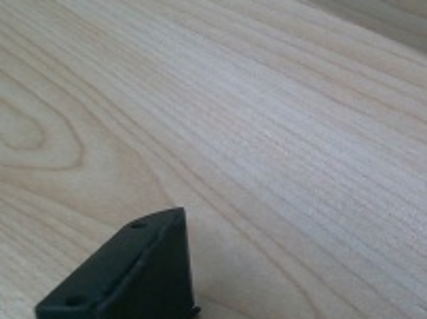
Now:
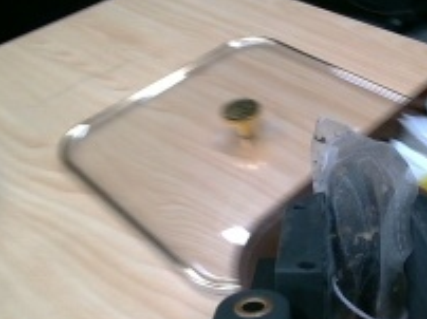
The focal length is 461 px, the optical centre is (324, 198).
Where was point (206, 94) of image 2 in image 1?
out of view
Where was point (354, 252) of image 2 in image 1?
moved
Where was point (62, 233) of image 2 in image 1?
out of view
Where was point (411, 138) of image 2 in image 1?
out of view
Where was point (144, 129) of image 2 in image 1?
out of view
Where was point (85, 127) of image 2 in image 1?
out of view
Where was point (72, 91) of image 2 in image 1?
out of view
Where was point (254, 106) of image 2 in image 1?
out of view
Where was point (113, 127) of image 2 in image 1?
out of view
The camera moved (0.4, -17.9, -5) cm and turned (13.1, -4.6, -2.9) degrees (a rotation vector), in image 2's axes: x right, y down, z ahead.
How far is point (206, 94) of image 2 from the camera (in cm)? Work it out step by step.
Same point in image 1: out of view, so can't triangulate
Depth by eye ≈ 44.9 cm
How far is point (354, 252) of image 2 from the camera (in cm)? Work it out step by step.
Same point in image 1: it moved, so can't triangulate
Depth by eye ≈ 9.2 cm
